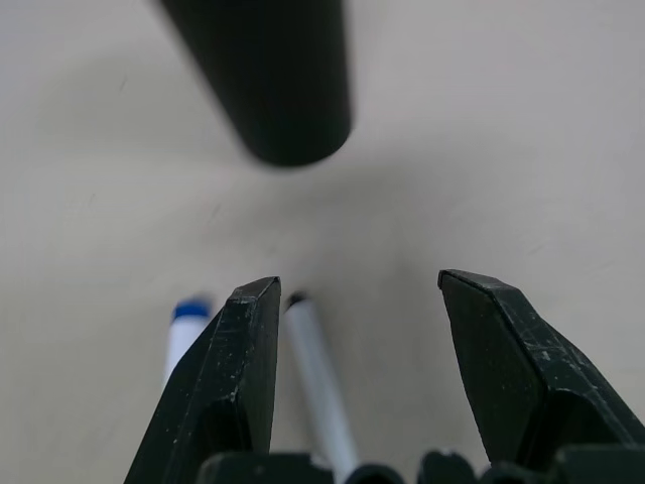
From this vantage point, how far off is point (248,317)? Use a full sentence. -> Point (248,317) sits 0.074 m from the camera.
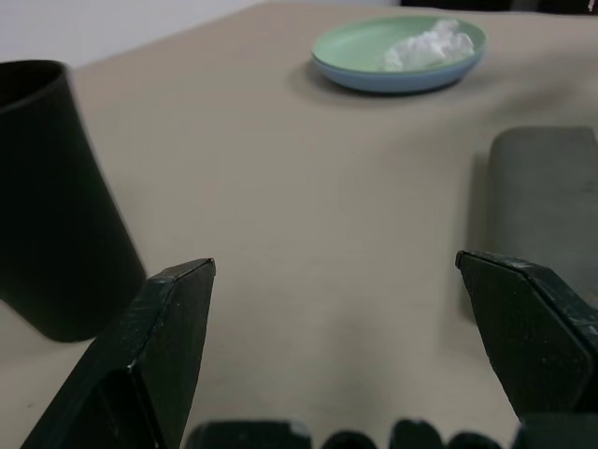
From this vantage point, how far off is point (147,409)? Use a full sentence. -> Point (147,409) sits 0.060 m from the camera.
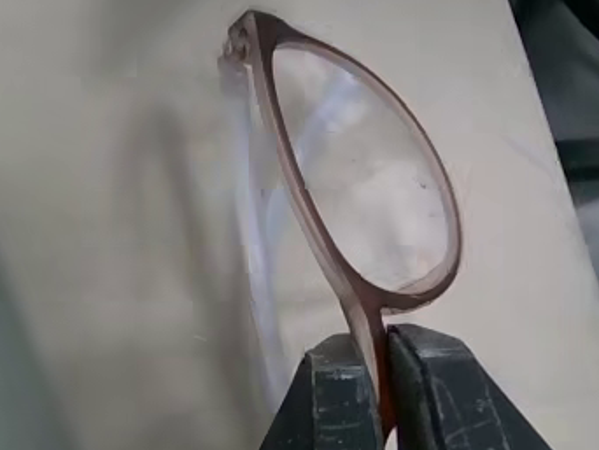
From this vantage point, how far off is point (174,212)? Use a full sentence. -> Point (174,212) sits 0.131 m from the camera.
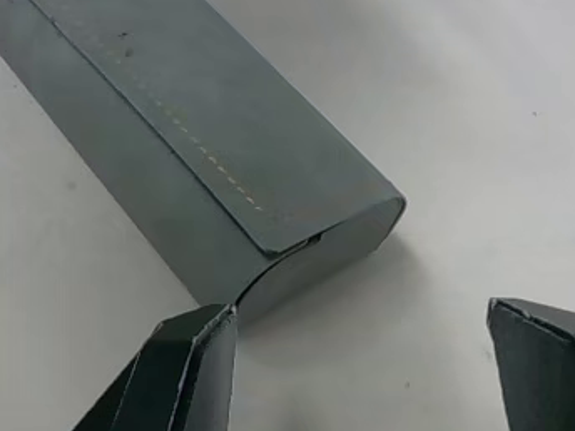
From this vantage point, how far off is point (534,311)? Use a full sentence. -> Point (534,311) sits 0.089 m from the camera.
